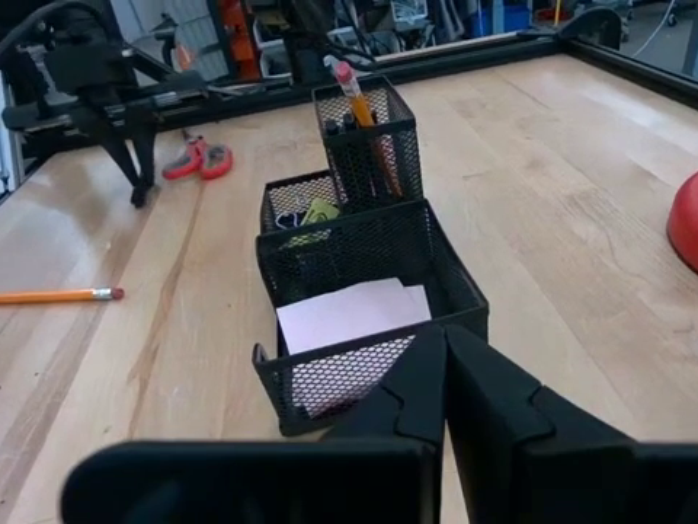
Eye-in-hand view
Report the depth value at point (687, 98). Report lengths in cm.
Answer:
43.1 centimetres
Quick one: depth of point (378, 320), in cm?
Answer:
24.6 centimetres
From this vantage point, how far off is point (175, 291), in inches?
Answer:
13.4 inches
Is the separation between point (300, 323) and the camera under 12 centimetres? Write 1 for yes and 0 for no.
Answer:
0
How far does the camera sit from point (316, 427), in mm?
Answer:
223 millimetres
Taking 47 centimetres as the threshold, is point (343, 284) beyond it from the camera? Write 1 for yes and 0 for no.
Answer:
0
